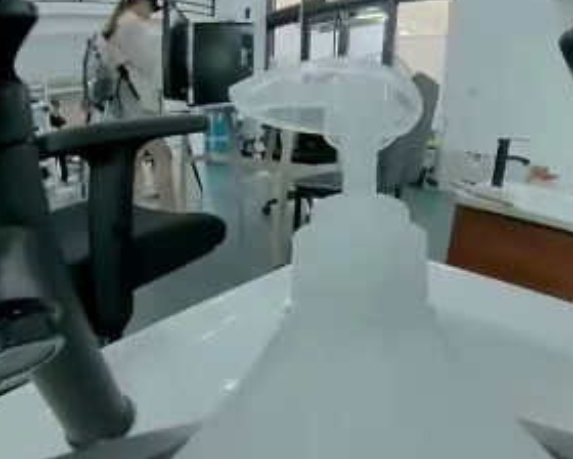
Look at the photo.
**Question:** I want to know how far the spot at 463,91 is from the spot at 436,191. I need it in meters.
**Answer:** 1.218 meters.

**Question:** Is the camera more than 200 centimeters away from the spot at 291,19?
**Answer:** Yes.

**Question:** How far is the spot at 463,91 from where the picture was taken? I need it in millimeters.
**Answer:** 3037 millimeters.

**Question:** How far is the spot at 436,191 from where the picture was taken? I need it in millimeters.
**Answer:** 3402 millimeters.

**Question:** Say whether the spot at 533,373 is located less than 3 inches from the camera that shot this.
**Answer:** No.

